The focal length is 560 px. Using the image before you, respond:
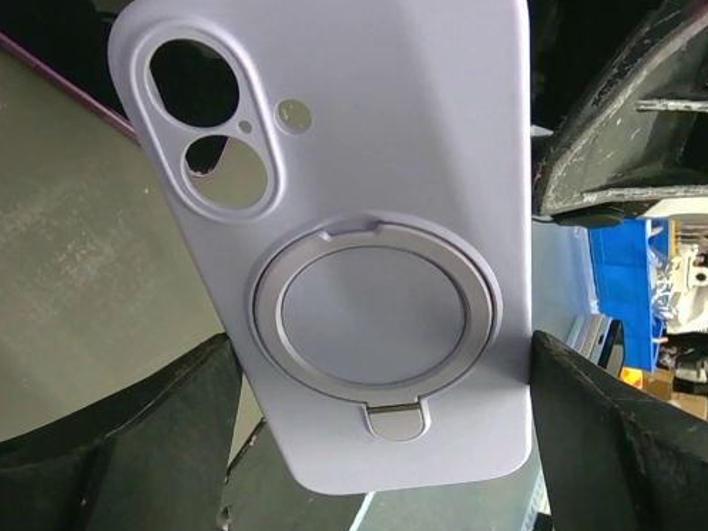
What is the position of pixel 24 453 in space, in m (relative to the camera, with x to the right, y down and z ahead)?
(-0.043, 0.024, 0.073)

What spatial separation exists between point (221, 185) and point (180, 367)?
156 millimetres

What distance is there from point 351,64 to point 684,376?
22.561ft

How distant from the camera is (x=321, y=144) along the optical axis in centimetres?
10.5

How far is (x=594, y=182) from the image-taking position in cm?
13.2

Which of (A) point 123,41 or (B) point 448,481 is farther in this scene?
(B) point 448,481

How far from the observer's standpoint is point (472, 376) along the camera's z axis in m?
0.134

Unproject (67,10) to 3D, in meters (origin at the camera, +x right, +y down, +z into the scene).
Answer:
(-0.096, -0.085, 0.191)

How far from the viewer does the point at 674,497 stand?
0.223 feet

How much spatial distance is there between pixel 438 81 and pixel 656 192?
0.081 meters

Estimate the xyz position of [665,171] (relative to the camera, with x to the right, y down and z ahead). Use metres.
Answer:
(0.088, -0.027, 0.153)

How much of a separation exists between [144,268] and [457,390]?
0.148 meters

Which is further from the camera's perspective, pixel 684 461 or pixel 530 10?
pixel 530 10

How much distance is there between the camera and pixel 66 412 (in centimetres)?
20.6

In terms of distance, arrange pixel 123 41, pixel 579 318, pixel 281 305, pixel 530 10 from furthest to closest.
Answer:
pixel 579 318 > pixel 530 10 > pixel 281 305 > pixel 123 41

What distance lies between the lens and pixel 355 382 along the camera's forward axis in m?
0.137

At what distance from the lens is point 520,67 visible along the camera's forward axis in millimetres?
96

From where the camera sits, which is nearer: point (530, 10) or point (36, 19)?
point (530, 10)

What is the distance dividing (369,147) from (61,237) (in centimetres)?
14.5

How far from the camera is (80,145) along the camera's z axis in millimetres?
205

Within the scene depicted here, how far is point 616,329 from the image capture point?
0.780m

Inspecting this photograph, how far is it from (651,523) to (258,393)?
95 millimetres

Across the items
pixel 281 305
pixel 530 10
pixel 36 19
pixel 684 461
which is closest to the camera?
pixel 684 461
